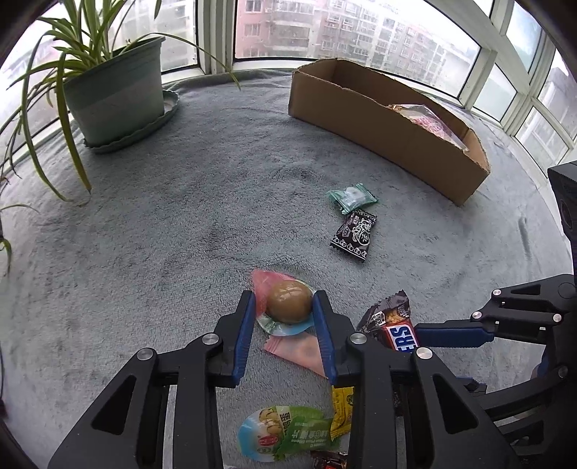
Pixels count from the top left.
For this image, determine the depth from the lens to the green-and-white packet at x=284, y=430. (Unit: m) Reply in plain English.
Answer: Looking through the camera, the green-and-white packet at x=284, y=430 is about 0.080 meters away.
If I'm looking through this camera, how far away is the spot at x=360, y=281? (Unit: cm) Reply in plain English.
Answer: The camera is separated from the spot at x=360, y=281 by 14.7 centimeters.
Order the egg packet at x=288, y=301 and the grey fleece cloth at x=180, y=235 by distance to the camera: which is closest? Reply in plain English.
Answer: Depth-wise, of the egg packet at x=288, y=301 and the grey fleece cloth at x=180, y=235, the nearer is the egg packet.
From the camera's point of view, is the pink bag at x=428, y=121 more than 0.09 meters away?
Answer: Yes
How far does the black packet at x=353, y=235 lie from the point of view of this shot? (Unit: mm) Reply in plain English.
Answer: Relative to the camera, the black packet at x=353, y=235 sits at a depth of 156 millimeters.
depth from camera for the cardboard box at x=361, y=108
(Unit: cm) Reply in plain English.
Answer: In this image, the depth of the cardboard box at x=361, y=108 is roughly 18.9 centimeters.
